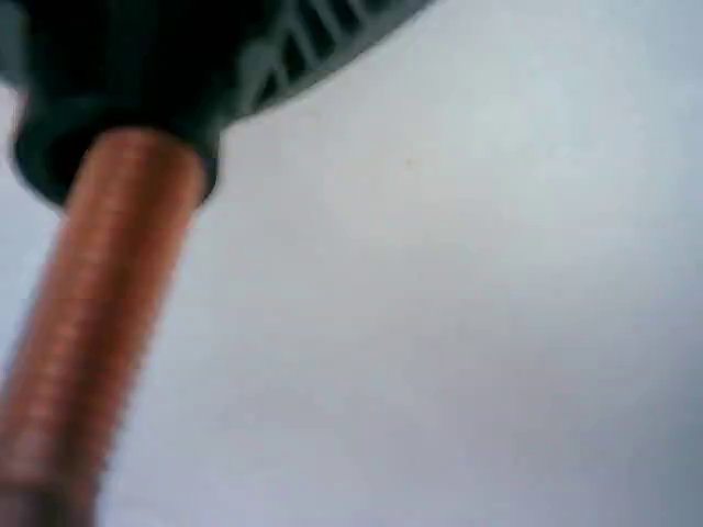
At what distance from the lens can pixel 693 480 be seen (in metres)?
0.191

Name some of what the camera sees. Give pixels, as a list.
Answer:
- black sleeve (111, 122)
